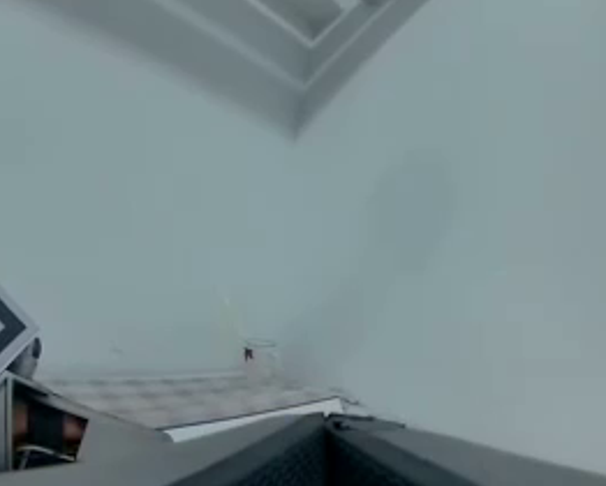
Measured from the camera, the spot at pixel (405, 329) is 66.7 centimetres away.
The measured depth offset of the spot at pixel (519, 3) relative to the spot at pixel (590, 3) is 11.2 centimetres.
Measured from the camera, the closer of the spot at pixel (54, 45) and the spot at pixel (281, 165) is the spot at pixel (54, 45).
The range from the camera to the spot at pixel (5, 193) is 54.0 centimetres.
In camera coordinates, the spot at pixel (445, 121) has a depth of 69.1 centimetres.
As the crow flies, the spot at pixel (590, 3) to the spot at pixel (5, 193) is 120.1 centimetres.
